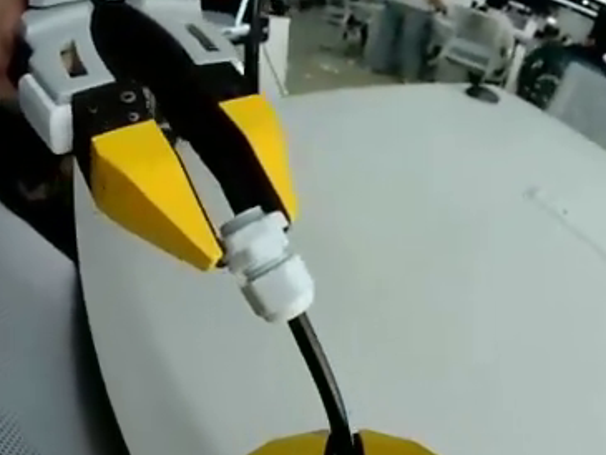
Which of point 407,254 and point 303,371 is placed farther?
point 407,254

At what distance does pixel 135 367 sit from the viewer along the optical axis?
230 mm

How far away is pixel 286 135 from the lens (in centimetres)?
52.7

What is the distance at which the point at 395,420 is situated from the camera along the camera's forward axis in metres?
0.208

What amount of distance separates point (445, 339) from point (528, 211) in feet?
0.911

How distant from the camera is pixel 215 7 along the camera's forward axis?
57.7cm

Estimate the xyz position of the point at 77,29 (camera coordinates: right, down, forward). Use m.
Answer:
(-0.087, -0.077, 0.098)

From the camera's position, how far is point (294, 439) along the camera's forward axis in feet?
0.288

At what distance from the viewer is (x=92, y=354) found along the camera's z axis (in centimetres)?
24.4

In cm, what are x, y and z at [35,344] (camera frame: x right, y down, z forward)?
(-21.4, 8.4, 20.7)

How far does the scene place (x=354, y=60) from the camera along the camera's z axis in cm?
379.4

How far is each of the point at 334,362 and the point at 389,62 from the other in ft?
11.907

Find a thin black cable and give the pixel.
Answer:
(326, 377)

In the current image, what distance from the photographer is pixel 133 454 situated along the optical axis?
179mm

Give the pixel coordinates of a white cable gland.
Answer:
(266, 268)

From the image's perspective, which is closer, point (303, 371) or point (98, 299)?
point (303, 371)

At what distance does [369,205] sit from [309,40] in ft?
14.998

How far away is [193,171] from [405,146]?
318 mm

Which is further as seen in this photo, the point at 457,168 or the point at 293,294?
the point at 457,168
